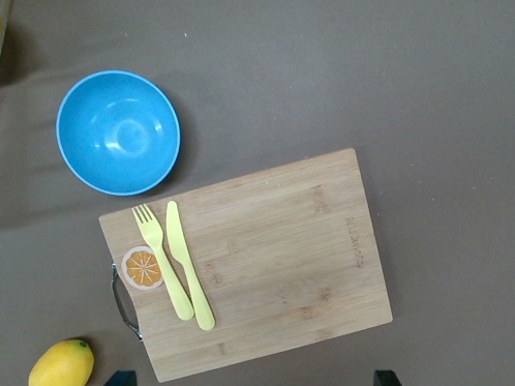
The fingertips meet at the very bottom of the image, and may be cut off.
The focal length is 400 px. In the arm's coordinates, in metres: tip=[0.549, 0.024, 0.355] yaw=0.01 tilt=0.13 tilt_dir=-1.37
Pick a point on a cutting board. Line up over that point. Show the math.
Cutting board: pixel (281, 238)
Going straight down, the gripper lands at: (266, 218)
Gap right in the picture ≈ 0.019 m
Gap up in the picture ≈ -0.026 m
Picture right, in the arm's axes = (cos(yaw), sin(yaw)) = (cos(0.01), sin(0.01)) = (1.000, 0.010)
Picture up, in the arm's axes = (-sin(yaw), cos(yaw)) = (-0.010, 1.000)
Move = gap right · picture right + gap up · picture up = 0.019 · (1.000, 0.010) + (-0.026) · (-0.010, 1.000) = (0.019, -0.026) m
Goal = tip + move = (0.549, 0.024) + (0.019, -0.026) = (0.568, -0.002) m
Length of the move = √(0.019² + (-0.026)²) = 0.032 m
Lined up before the move (within 0.02 m)? 0.032 ≥ 0.02, so no
